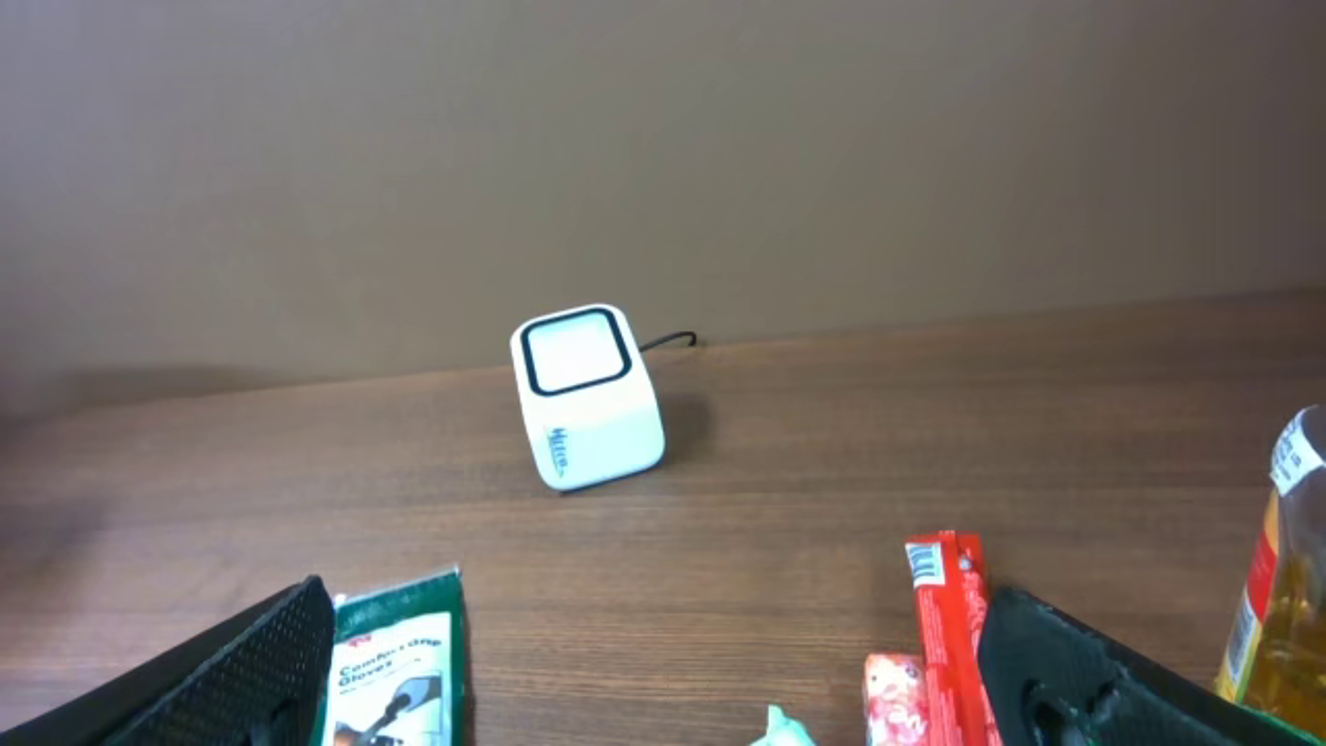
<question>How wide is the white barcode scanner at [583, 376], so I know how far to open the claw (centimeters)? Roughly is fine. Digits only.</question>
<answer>9</answer>
